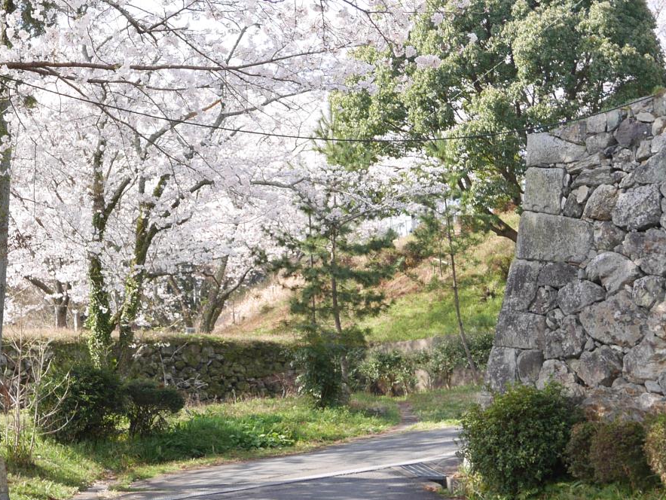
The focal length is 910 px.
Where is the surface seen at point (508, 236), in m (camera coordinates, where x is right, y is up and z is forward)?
(3.38, 0.30, 18.34)

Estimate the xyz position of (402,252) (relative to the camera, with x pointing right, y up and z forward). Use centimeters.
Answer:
(144, -2, 1984)

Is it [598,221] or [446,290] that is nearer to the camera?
[598,221]

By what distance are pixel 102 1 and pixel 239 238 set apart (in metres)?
11.7

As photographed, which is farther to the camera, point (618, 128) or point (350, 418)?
point (350, 418)

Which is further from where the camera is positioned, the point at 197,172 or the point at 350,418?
the point at 350,418

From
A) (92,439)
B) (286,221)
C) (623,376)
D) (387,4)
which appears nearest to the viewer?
(387,4)

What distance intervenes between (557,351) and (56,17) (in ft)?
18.0

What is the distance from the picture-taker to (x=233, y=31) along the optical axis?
7327 mm

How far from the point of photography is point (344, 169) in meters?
18.7

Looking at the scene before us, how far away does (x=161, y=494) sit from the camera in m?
9.68

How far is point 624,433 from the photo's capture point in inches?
289

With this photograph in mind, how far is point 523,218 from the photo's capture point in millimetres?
9266

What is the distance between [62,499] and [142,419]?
3.68 m

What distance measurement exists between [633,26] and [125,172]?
935 centimetres

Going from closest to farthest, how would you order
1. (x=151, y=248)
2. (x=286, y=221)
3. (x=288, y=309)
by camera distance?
(x=151, y=248) < (x=286, y=221) < (x=288, y=309)

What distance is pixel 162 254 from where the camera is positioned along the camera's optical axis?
15.7 meters

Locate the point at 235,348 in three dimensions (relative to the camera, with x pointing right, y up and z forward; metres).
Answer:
(-2.04, -2.00, 18.85)

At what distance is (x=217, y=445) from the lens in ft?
43.4

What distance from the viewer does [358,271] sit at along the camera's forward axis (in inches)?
734

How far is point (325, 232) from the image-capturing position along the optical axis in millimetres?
18779

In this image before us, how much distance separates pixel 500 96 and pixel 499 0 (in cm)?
216

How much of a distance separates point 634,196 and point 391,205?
10027mm
